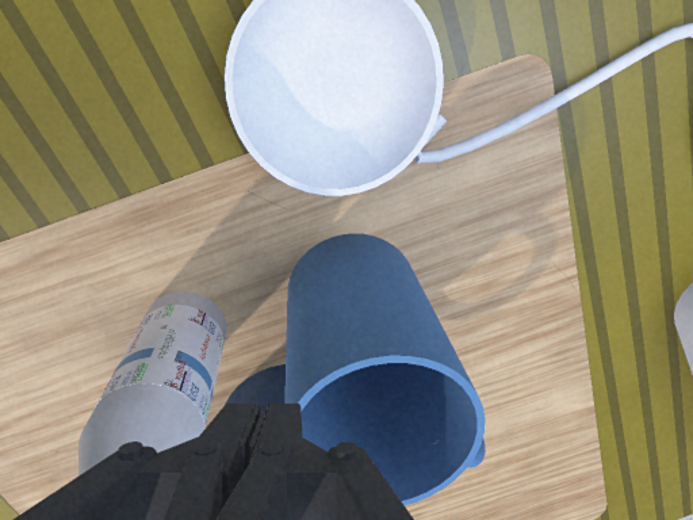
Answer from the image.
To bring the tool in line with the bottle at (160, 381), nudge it left.
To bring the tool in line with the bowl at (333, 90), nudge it right.
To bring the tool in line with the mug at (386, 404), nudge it right.
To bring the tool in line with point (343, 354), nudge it right.
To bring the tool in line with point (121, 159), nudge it left.
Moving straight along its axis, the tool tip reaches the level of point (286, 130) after 0.119 metres.
